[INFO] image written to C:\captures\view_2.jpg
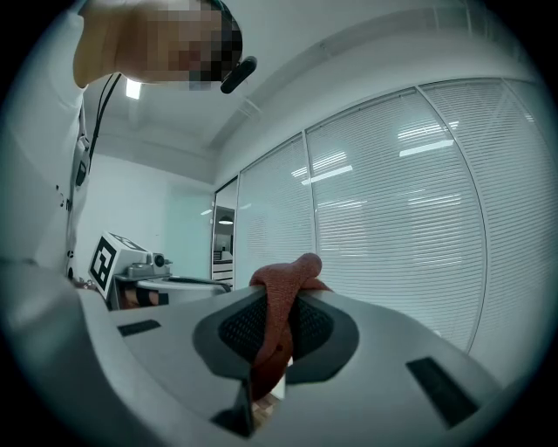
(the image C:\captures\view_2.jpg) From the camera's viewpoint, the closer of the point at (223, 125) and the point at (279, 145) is the point at (279, 145).
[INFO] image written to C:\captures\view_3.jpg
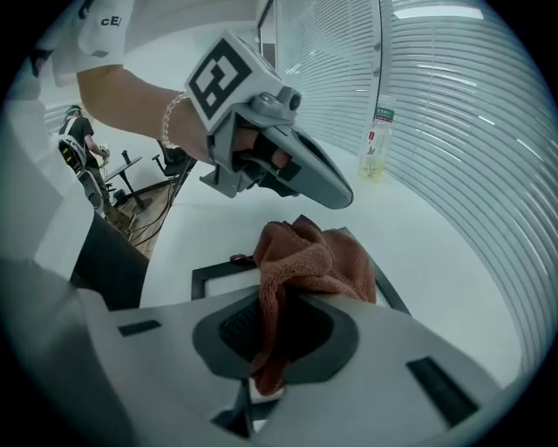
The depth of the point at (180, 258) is 0.15 m.
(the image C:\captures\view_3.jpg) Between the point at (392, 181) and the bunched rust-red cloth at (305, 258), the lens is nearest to the bunched rust-red cloth at (305, 258).
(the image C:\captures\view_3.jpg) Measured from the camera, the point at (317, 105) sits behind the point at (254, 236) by 0.33 m.
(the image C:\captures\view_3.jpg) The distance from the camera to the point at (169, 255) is 0.16 m.
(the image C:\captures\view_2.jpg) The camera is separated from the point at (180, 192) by 1.70 m.
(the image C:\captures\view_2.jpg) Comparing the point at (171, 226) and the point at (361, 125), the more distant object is the point at (171, 226).
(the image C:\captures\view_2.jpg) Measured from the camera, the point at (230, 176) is 1.66 m away.
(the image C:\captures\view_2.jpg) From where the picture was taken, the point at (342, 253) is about 0.70 m away.
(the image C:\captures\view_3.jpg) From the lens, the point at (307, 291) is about 0.09 m away.
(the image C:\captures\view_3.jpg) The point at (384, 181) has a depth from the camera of 0.30 m.
